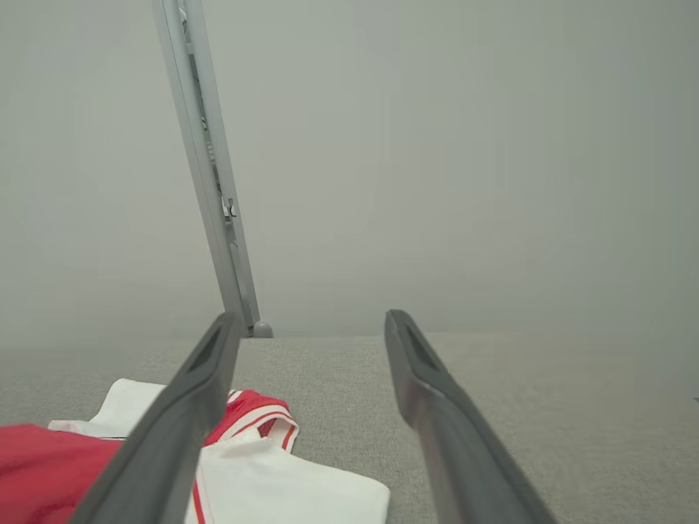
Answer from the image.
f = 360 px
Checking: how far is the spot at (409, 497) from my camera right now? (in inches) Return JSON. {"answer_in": 8.6}
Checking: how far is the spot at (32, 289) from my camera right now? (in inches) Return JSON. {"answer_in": 28.0}
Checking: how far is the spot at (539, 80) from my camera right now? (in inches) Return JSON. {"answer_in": 21.6}
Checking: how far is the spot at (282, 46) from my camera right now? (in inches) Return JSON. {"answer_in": 21.8}
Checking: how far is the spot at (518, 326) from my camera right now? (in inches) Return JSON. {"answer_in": 26.8}
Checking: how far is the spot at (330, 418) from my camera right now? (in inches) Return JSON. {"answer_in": 11.2}
